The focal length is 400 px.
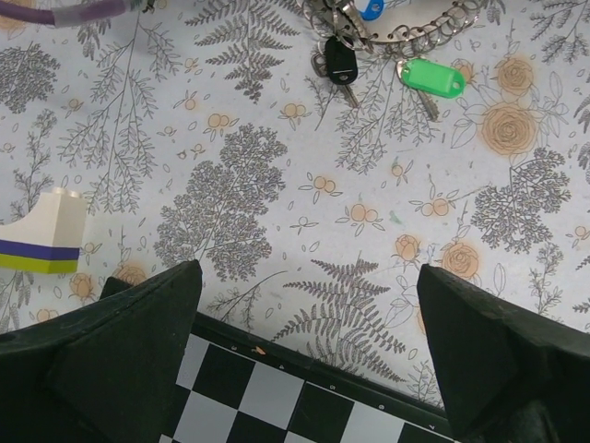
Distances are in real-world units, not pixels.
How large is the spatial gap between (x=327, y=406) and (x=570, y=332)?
21.3 centimetres

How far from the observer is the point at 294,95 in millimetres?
308

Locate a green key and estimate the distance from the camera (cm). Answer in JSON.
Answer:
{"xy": [433, 77], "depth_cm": 29.1}

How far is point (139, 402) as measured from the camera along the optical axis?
104mm

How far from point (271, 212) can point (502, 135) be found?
18.3cm

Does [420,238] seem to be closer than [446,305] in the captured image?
No

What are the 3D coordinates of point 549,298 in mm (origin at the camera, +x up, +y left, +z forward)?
(-56, -184, 275)

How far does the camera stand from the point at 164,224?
1.018 ft

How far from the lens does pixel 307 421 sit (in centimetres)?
26.7

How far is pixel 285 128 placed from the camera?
0.306 metres

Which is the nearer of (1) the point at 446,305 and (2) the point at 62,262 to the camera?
(1) the point at 446,305

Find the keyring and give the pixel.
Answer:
[418, 28]

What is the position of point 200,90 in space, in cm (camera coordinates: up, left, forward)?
(10.3, 7.4, 31.6)

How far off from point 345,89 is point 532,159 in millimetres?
149

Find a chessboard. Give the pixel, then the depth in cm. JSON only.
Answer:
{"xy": [289, 401], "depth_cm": 26.9}

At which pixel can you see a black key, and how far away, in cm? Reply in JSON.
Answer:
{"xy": [342, 63], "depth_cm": 29.3}

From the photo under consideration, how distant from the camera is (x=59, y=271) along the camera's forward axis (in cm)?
29.6

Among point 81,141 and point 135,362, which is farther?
point 81,141

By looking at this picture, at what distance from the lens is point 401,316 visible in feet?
0.937

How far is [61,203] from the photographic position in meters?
0.290

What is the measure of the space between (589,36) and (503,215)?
15.2 centimetres

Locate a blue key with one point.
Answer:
(370,7)
